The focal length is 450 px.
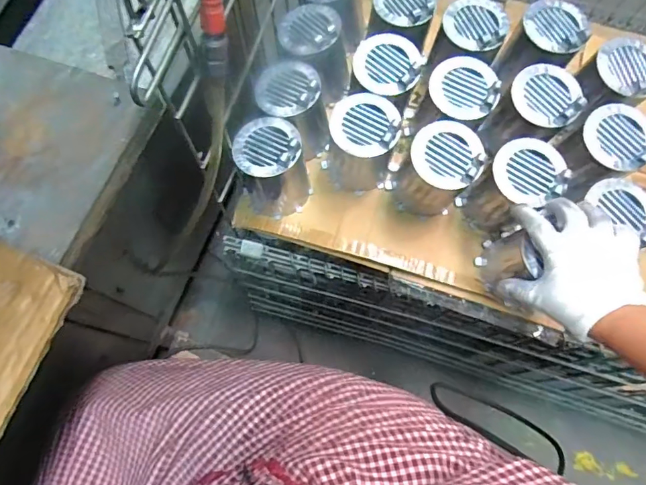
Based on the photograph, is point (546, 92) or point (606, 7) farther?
point (606, 7)

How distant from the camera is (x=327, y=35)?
1.936 feet

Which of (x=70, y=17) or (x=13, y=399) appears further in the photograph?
(x=70, y=17)

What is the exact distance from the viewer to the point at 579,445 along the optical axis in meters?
1.04

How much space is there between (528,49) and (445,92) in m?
0.15

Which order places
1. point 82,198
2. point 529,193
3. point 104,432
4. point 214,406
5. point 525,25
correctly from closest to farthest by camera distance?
point 82,198 → point 214,406 → point 104,432 → point 529,193 → point 525,25

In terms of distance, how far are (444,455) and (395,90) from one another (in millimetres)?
426

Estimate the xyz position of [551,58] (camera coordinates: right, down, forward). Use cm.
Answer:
(30.0, -24.2, 61.1)

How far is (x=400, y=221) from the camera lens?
25.33 inches

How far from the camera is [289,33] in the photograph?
615 mm

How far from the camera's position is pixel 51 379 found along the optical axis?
64.2cm

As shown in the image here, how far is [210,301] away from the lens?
1097 millimetres

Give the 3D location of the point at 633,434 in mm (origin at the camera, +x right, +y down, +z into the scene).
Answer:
(697, 433, 1050)

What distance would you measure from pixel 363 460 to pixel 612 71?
22.23 inches

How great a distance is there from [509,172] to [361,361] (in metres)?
0.68

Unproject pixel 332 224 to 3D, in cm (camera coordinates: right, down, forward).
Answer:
(1.2, -2.6, 63.6)

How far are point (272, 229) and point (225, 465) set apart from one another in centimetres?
32.6

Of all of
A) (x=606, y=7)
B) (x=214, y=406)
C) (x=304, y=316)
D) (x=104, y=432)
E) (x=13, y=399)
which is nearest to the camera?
(x=13, y=399)

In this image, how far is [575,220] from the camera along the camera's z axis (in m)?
0.48

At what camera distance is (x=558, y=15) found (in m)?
0.61

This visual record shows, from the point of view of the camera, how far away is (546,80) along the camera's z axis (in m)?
0.58

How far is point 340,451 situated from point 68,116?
0.37 meters

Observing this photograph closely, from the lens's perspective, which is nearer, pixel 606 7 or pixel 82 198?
pixel 82 198
